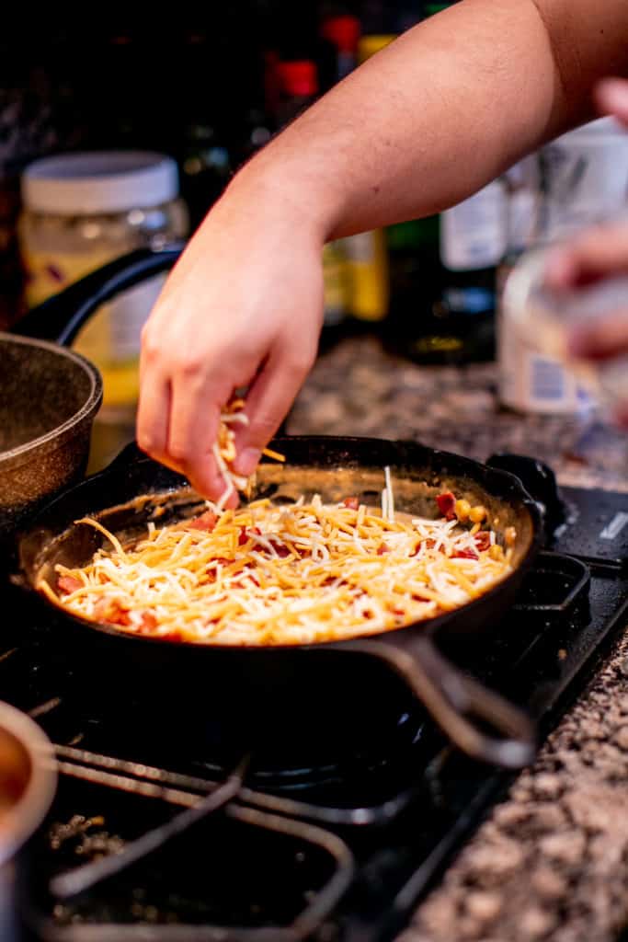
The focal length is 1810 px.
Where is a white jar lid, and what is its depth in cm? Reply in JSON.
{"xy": [99, 183], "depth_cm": 130.0}
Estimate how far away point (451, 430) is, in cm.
130.8
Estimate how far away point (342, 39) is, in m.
1.476
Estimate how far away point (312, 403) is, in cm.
139.0
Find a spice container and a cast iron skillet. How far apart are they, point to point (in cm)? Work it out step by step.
Spice container: at (96, 235), depth ≈ 133.2 cm
Cast iron skillet: at (305, 662), depth ≈ 76.7 cm
Difference in the image plane ≈ 29.9 cm
Depth difference = 133.2 - 76.7 = 56.5 cm
Distance = √(difference in the image plane² + depth difference²) = √(29.9² + 56.5²) = 63.9 cm
